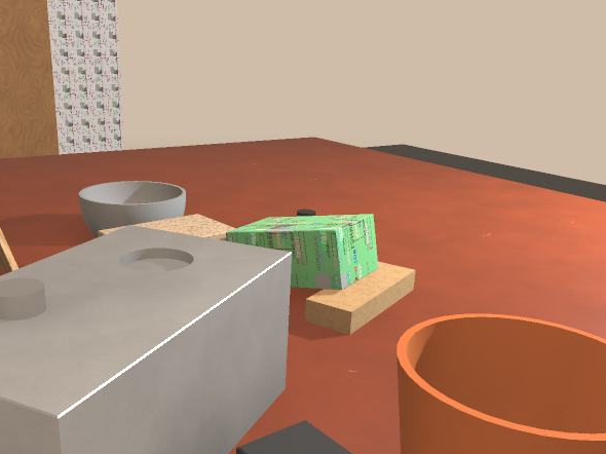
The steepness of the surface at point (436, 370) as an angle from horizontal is 82°.
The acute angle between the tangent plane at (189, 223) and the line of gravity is 90°.
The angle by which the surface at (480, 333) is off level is 82°.
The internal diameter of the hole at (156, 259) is 35 millimeters.
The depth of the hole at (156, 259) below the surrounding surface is 5 millimeters.
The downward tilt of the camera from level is 16°.
